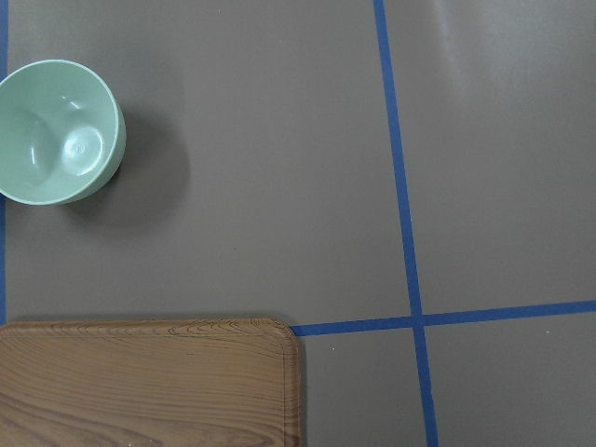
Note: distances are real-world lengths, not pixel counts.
Operator: dist the spot at (162,40) to the spot at (284,16)?
Robot: 128 mm
Operator: Is the spot at (424,72) more distant from the camera than 800 mm? Return a boolean.
Robot: false
Operator: Range to the spot at (284,16)?
Robot: 439 mm
Operator: How long would a straight line from the spot at (311,318) to the spot at (425,354) be?
Robot: 107 mm
Operator: What distance separates the spot at (311,318) from the camera?
Robot: 402 mm
